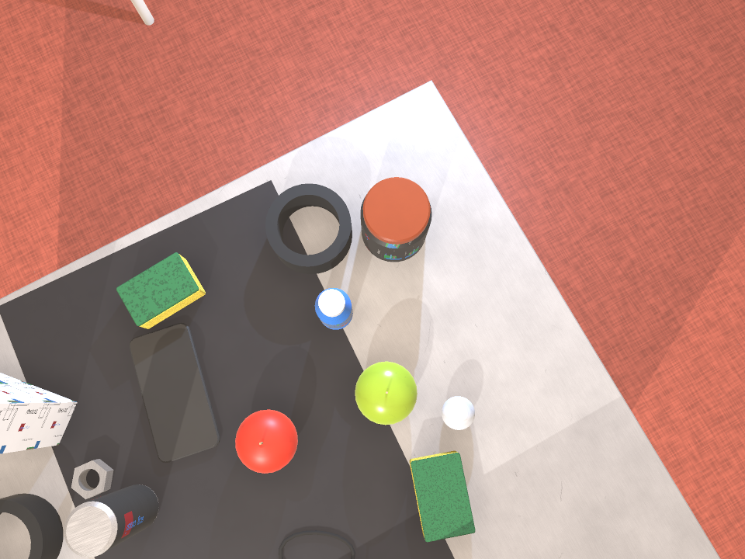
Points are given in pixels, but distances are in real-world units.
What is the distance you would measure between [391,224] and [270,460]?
298 mm

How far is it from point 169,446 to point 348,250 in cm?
32.4

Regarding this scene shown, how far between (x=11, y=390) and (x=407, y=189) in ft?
1.623

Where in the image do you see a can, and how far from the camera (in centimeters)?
(110, 520), 63.1 centimeters

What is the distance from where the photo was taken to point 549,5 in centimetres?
175.6

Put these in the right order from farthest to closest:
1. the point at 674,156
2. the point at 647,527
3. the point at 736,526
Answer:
the point at 674,156 → the point at 736,526 → the point at 647,527

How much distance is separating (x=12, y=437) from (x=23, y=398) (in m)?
0.042

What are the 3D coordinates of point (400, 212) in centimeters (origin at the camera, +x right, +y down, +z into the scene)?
(3.1, -7.6, 72.4)

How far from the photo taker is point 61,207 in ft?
5.409

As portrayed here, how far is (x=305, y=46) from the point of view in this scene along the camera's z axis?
1.733 meters

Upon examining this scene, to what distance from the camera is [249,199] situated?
2.727 feet

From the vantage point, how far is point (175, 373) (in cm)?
78.2

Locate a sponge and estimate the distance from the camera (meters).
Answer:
(441,496), 0.732 meters

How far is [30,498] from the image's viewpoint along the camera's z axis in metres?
0.747

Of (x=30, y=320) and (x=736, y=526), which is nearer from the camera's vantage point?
(x=30, y=320)

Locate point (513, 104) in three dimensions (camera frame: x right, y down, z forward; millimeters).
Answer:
(378, -469, 1702)

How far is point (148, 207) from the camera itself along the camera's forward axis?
164.9cm

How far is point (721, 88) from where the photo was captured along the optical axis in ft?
5.615

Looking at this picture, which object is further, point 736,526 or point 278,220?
point 736,526
